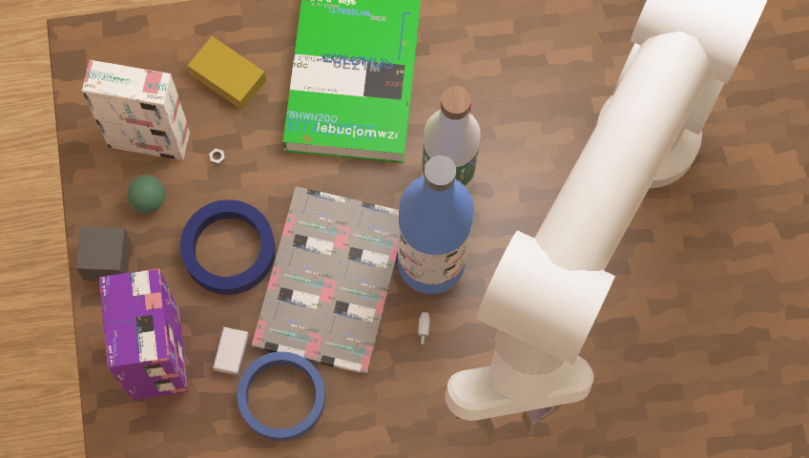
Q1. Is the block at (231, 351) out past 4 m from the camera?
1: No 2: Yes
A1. 1

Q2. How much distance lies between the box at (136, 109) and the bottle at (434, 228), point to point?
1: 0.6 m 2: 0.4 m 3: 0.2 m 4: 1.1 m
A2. 2

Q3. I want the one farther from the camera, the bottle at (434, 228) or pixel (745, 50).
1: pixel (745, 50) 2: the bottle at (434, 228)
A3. 1

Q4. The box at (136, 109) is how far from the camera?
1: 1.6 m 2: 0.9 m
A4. 1

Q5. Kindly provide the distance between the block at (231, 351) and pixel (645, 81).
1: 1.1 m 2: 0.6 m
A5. 2

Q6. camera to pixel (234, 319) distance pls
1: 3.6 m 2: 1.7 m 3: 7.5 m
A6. 2

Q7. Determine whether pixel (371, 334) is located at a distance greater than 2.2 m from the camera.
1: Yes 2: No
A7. 2

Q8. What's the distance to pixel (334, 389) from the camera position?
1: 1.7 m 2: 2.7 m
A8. 1

